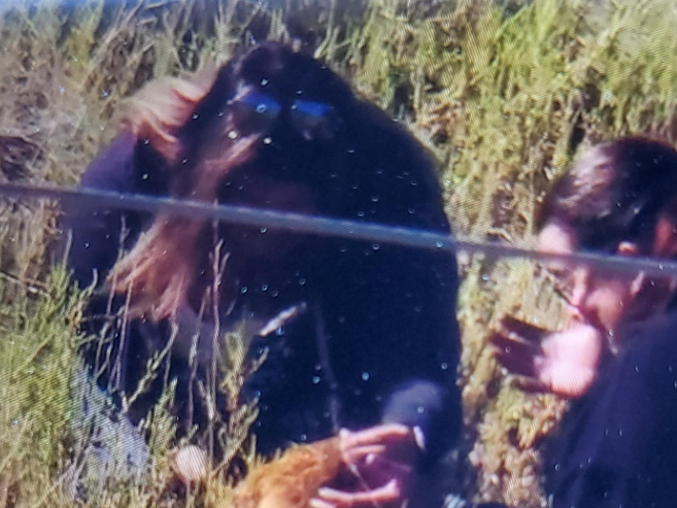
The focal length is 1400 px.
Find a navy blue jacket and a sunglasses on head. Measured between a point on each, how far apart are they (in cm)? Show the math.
Navy blue jacket: pixel (335, 276), depth ≈ 181.2 cm
Sunglasses on head: pixel (296, 115), depth ≈ 181.7 cm
Offset in the image plane ≈ 21.5 cm
Depth offset = 181.7 - 181.2 = 0.5 cm
Straight-line distance = √(offset in the image plane² + depth offset²) = √(21.5² + 0.5²) = 21.5 cm
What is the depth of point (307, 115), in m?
1.82
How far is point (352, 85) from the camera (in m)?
1.81
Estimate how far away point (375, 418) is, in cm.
181.8
